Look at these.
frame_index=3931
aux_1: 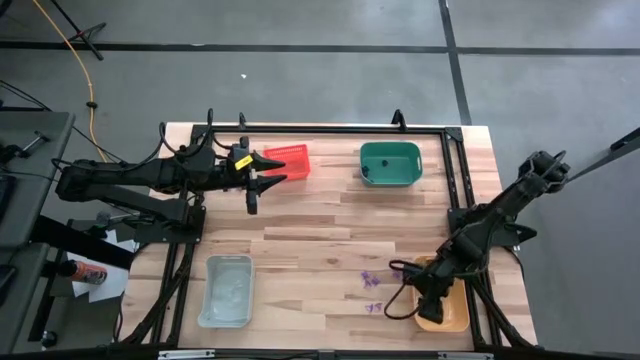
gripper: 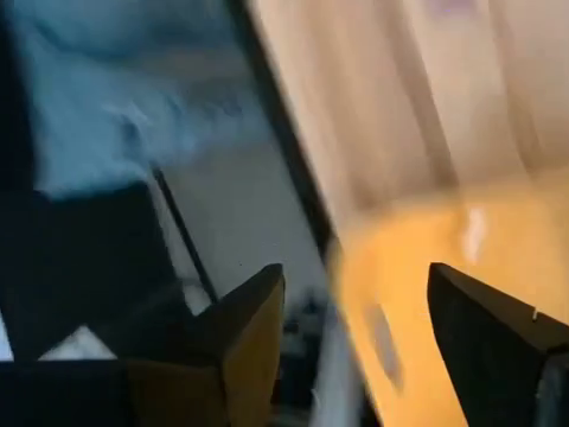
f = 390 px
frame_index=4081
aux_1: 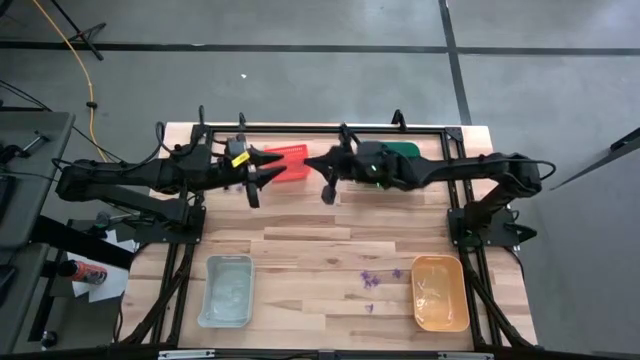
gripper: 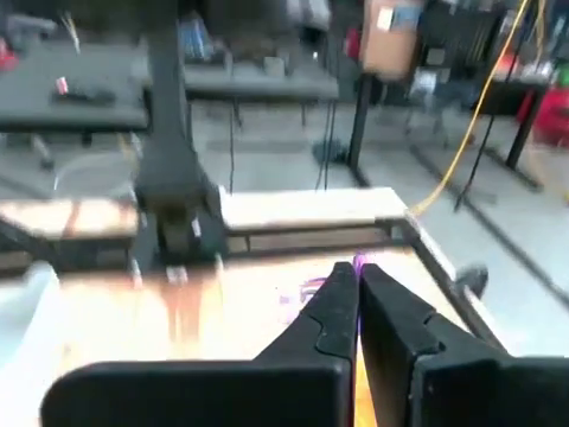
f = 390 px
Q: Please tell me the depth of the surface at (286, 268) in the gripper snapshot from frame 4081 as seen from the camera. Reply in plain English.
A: 56.7 cm.
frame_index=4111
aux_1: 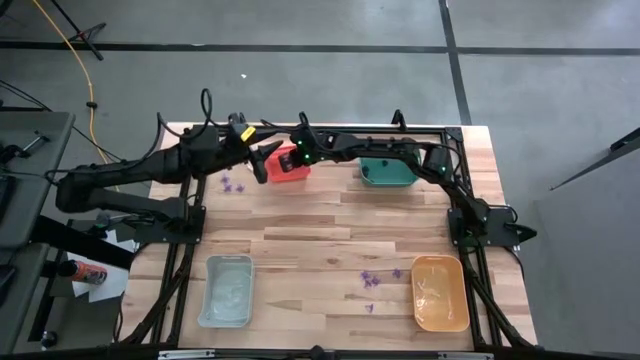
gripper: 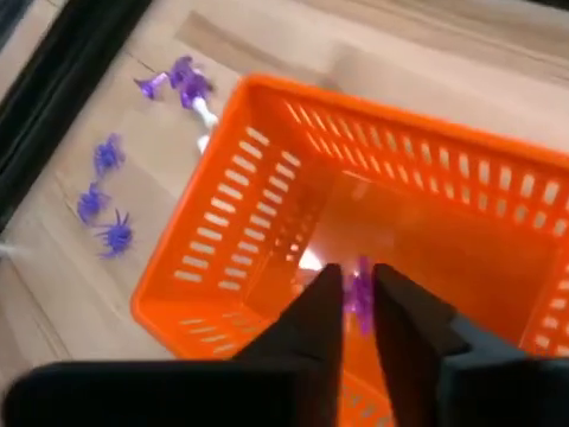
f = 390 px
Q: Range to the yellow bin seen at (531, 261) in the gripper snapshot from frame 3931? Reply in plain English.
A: Close to 18.8 cm.
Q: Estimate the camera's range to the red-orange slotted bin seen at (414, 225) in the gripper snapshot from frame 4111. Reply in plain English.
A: Close to 16.8 cm.
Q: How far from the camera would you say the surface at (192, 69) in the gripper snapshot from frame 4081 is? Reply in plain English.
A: 87.8 cm, roughly.
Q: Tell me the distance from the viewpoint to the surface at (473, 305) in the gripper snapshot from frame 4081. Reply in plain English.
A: About 50.2 cm from the camera.
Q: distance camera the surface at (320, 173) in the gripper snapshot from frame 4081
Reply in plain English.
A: Its depth is about 261.3 cm.
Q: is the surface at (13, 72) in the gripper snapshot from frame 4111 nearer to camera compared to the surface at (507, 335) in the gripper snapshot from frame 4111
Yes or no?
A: no
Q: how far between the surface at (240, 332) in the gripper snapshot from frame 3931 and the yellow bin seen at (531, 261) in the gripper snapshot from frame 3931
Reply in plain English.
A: 18.2 cm
